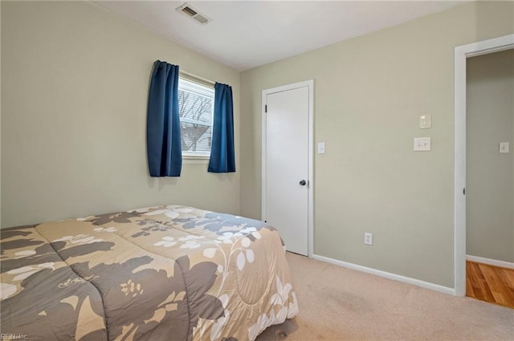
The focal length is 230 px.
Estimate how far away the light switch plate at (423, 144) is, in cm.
211.7
